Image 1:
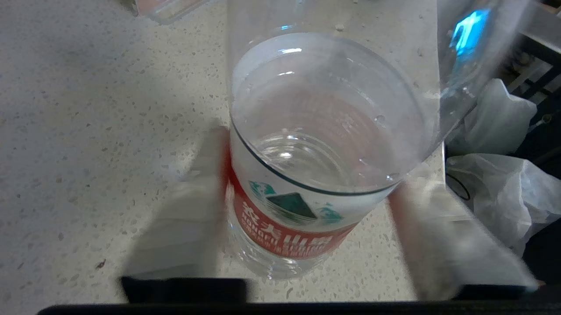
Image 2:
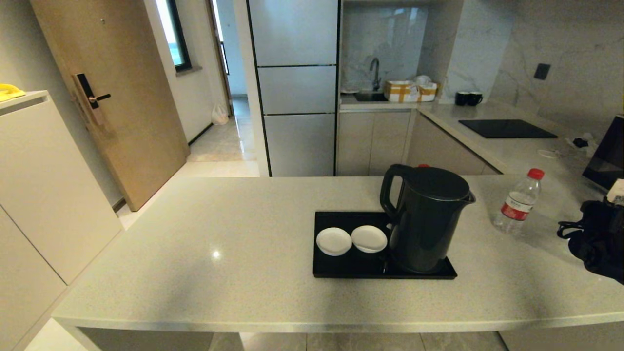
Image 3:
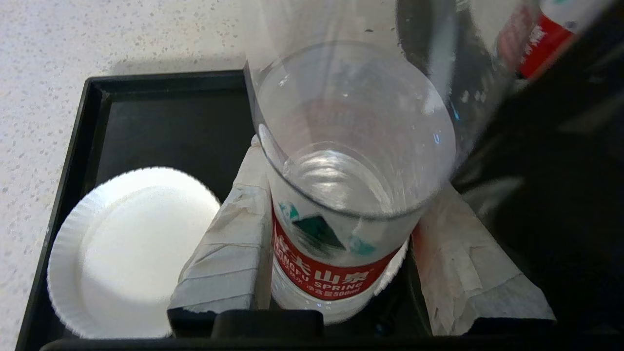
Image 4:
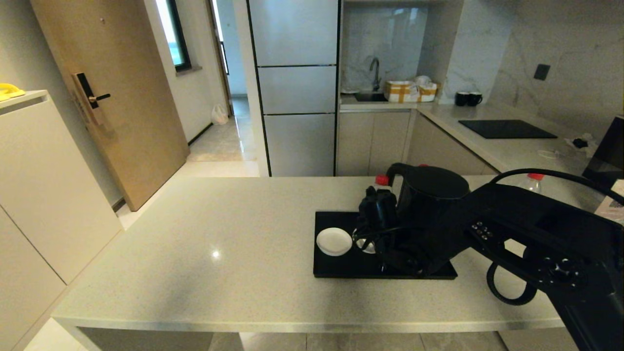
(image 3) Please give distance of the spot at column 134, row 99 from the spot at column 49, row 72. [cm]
8.4 cm
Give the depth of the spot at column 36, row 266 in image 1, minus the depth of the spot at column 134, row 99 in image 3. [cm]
-10.9 cm
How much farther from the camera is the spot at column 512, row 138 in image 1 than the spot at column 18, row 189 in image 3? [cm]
68.7 cm
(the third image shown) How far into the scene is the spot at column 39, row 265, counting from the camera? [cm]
17.9 cm
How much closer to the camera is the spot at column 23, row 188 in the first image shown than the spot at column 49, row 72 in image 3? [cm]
10.9 cm
